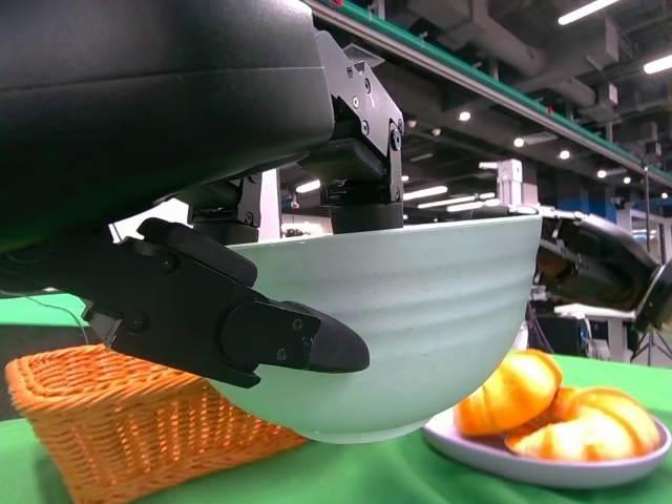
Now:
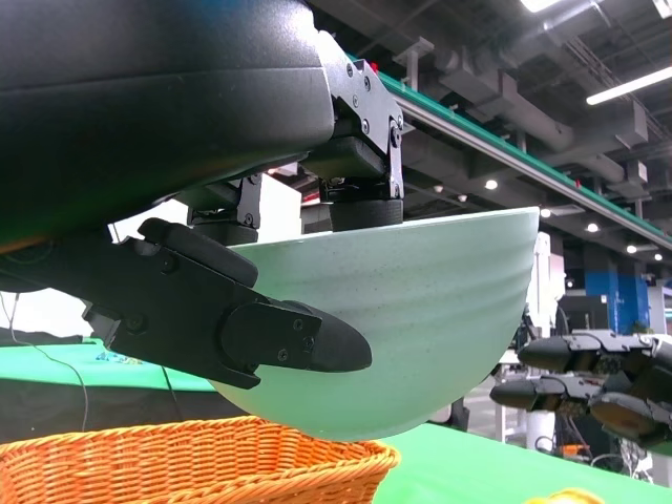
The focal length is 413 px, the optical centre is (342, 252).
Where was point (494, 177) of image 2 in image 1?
[467, 109]
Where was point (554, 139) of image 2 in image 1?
[526, 64]
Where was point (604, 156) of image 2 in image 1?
[575, 80]
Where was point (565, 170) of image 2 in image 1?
[537, 96]
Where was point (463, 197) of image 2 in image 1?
[437, 131]
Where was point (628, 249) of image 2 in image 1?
[598, 174]
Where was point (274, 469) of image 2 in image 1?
hidden
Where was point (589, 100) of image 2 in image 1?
[561, 20]
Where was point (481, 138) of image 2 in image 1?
[453, 67]
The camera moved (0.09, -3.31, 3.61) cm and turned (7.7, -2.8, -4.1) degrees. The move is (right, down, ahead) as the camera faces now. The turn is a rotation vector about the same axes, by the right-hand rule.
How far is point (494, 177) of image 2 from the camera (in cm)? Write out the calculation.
Match in image 1: (467, 109)
Lens distortion: small
Without the rotation = (467, 109) rotated by (-7.7, 2.8, 4.1) degrees = (492, 177)
Parallax in x = 492 - 494 = -2 px, too small to triangulate
Depth ≈ 522.5 cm
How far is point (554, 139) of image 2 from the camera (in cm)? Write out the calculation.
Match in image 1: (526, 64)
Lens distortion: small
Without the rotation = (526, 64) rotated by (-7.7, 2.8, 4.1) degrees = (552, 138)
Parallax in x = 552 - 554 = -2 px, too small to triangulate
Depth ≈ 465.6 cm
